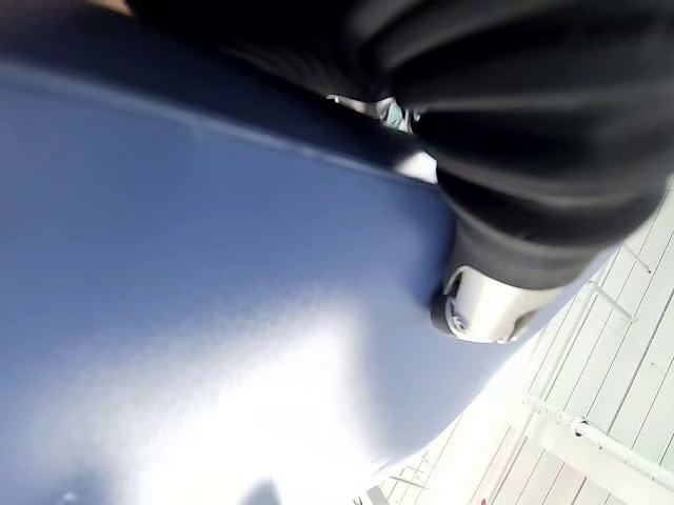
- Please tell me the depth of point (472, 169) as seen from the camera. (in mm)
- 63 millimeters or so.
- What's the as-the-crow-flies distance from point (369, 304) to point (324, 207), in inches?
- Close to 1.3 inches.
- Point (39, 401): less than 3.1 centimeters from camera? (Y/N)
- N.
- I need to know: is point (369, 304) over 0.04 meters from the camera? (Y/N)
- Y.
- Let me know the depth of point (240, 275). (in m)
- It's 0.068 meters away.
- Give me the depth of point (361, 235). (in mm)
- It's about 73 millimeters away.
